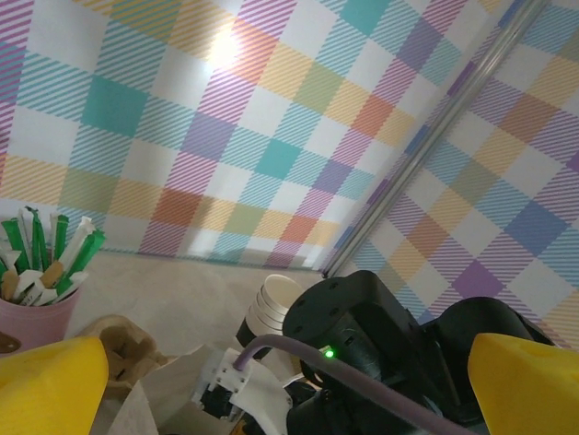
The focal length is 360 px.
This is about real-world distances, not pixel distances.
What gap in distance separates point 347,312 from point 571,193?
74.1 cm

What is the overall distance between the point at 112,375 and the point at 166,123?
0.426m

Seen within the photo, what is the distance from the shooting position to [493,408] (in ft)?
0.277

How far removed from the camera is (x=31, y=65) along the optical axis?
1.703ft

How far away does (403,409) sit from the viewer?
15.8 cm

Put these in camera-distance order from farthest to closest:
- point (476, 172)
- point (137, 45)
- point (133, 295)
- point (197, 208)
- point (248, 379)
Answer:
point (476, 172)
point (197, 208)
point (133, 295)
point (137, 45)
point (248, 379)

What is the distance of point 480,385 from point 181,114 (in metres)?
0.661

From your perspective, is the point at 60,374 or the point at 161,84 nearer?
the point at 60,374

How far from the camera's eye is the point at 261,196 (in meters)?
0.866

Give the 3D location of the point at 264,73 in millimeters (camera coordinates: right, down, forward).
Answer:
(-47, -271, 678)

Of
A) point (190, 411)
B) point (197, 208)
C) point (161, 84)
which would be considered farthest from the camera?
point (197, 208)

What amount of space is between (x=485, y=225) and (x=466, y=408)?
734mm

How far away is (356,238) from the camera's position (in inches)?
43.15

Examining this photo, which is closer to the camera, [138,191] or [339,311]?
[339,311]

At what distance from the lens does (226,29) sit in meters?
0.602

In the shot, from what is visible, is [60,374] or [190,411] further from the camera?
[190,411]

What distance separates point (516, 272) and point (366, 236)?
1.359 ft

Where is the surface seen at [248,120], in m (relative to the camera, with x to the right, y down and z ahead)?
(-0.083, -0.195, 0.724)

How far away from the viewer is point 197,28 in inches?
22.88

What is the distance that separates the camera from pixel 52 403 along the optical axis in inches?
2.86

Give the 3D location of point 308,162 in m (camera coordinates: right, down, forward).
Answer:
(0.046, -0.130, 0.864)

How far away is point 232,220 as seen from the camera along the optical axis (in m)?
0.873

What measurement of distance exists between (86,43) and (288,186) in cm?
49.9
